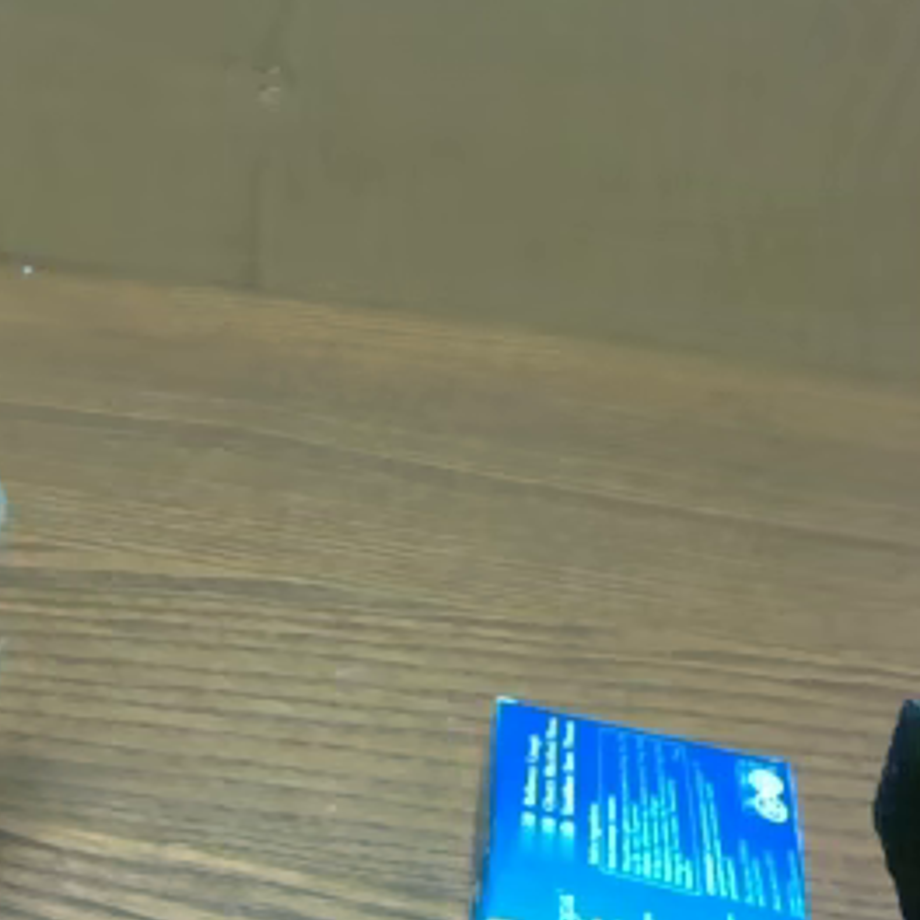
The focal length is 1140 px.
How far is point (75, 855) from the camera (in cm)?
29.9
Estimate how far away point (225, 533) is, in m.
0.435
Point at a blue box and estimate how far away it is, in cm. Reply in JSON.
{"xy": [641, 823], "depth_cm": 28.8}
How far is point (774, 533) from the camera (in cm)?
46.9
